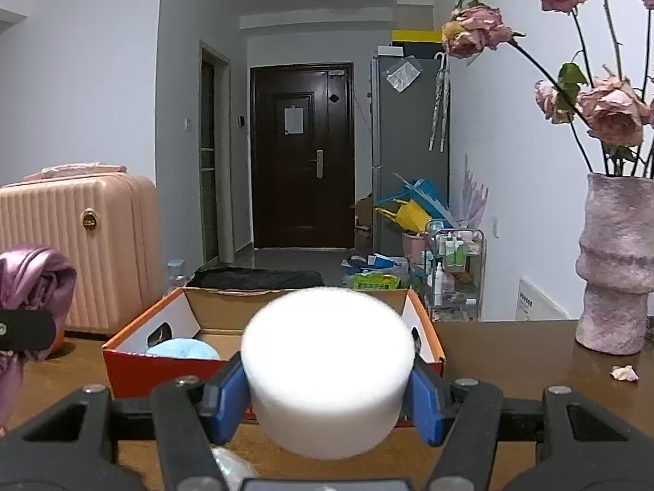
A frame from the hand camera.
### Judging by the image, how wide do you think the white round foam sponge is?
5.0 centimeters

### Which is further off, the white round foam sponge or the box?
The box

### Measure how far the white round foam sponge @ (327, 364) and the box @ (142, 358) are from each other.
31.7 centimeters

